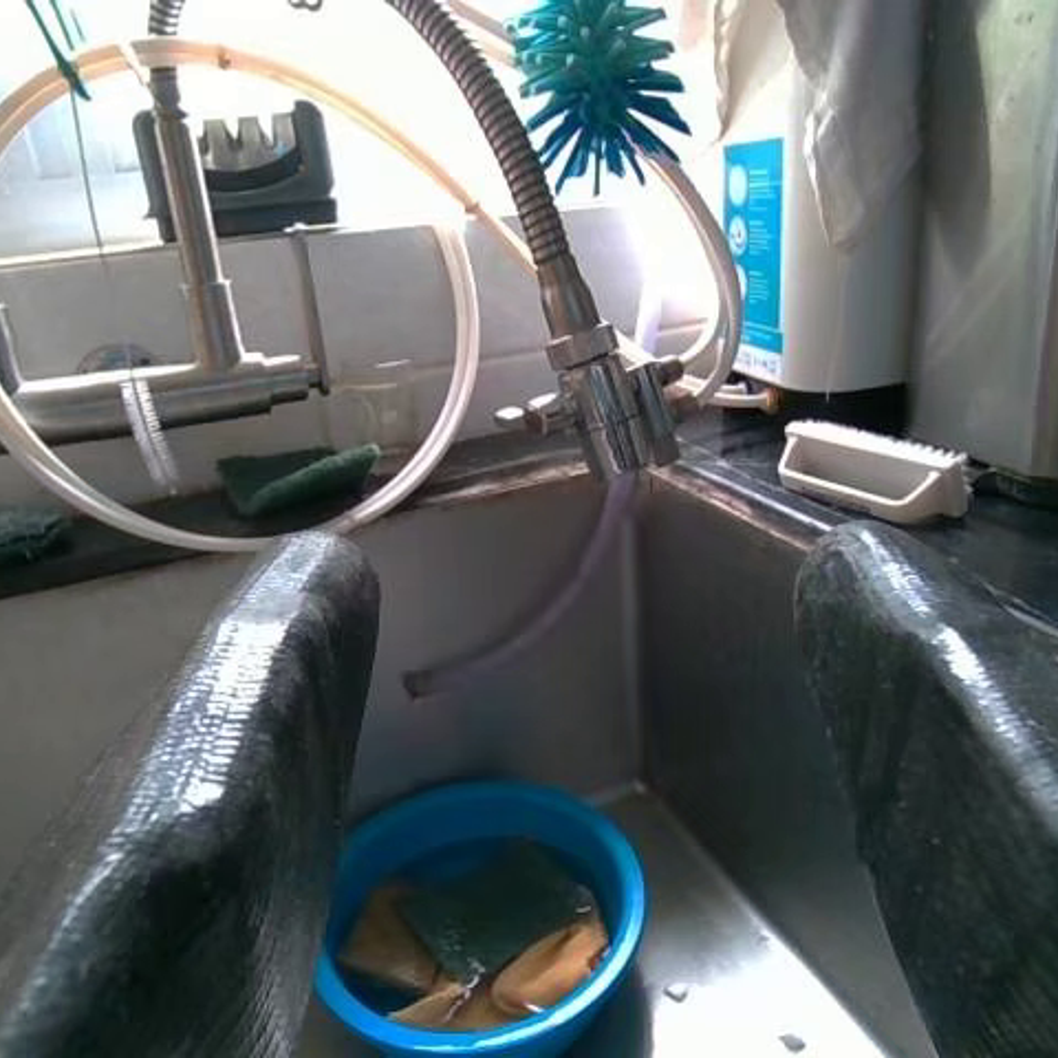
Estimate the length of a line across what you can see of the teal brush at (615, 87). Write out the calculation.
Physical span ≈ 5.0 cm
Endpoints: (530, 106), (676, 74)
Span in the image = sqrt((676 - 530)^2 + (106 - 74)^2) = 149 px
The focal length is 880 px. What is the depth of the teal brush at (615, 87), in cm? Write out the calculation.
Distance from the camera = focal length * physical span / span in the image = 880 * 5.0 / 149 = 29.5 cm
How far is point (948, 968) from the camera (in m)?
0.069
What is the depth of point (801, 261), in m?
0.394
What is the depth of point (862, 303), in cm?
39.0
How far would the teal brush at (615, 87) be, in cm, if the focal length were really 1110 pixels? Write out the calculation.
Distance from the camera = focal length * physical span / span in the image = 1110 * 5.0 / 149 = 37.2 cm
